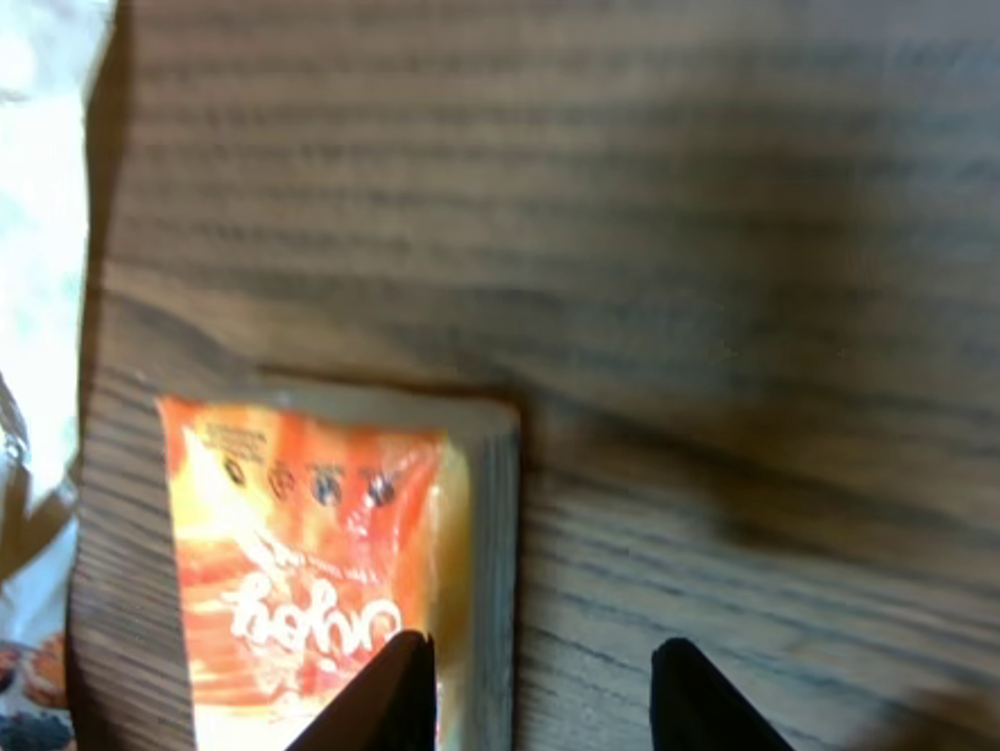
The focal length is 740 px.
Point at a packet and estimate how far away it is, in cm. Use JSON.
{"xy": [342, 485], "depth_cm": 10.7}
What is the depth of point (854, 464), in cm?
10.5
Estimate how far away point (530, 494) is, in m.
0.121
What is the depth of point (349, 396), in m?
0.120
